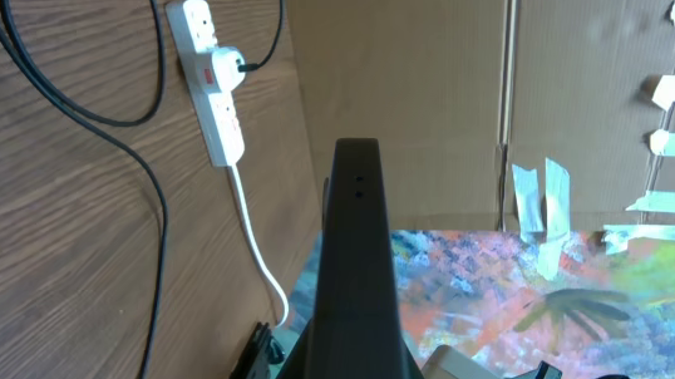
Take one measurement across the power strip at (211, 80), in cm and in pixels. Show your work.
Real size ~ 6.6 cm
Endpoints: (188, 88), (240, 72)
Size in the image = sqrt((240 - 188)**2 + (88 - 72)**2) = 54 px
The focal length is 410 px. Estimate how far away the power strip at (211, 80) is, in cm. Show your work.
Distance from the camera = focal length * real size / size in the image = 410 * 6.6 / 54 = 50.1 cm
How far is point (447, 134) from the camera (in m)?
0.903
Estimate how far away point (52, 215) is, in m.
0.324
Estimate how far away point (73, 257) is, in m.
0.341
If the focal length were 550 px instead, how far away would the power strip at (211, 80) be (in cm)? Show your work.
Distance from the camera = focal length * real size / size in the image = 550 * 6.6 / 54 = 67.2 cm
